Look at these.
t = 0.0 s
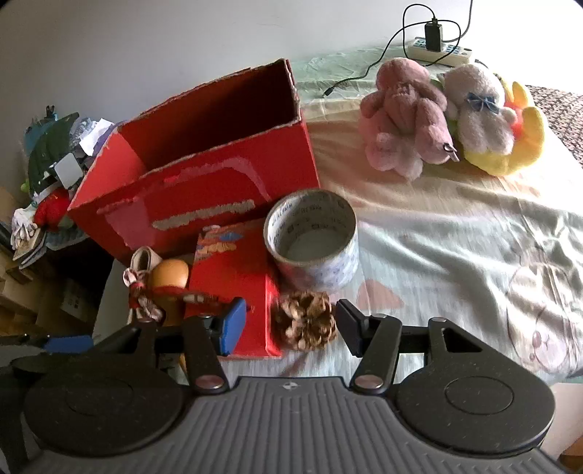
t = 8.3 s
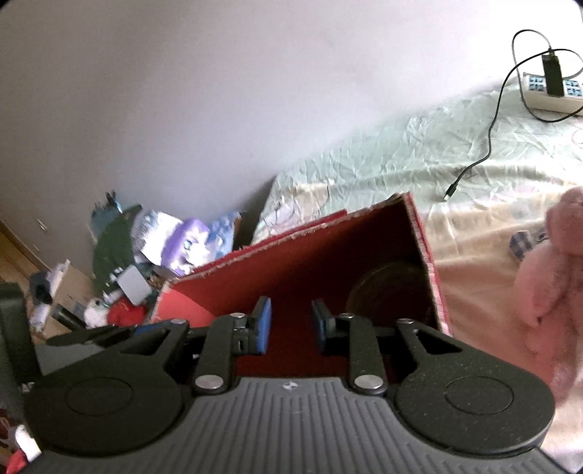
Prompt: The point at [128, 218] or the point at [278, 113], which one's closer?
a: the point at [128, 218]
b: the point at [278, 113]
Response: b: the point at [278, 113]

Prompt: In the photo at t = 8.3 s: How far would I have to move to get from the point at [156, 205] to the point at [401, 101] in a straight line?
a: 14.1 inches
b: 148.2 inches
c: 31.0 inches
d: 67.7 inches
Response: c: 31.0 inches

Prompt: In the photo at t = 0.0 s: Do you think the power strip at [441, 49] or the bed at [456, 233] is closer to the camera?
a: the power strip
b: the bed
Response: b: the bed

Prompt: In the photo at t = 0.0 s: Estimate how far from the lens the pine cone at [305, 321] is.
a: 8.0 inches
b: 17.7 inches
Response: a: 8.0 inches

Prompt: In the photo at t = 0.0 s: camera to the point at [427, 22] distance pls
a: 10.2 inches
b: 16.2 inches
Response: b: 16.2 inches

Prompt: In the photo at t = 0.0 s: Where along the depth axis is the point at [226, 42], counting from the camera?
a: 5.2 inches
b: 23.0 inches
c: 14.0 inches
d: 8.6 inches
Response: b: 23.0 inches

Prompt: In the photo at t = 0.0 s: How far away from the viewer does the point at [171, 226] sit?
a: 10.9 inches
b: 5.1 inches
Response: a: 10.9 inches

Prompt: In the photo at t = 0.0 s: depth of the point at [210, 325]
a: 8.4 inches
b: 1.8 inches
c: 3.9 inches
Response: c: 3.9 inches

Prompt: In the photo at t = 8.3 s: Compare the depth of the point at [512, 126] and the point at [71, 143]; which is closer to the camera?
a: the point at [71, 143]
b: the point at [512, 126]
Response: b: the point at [512, 126]

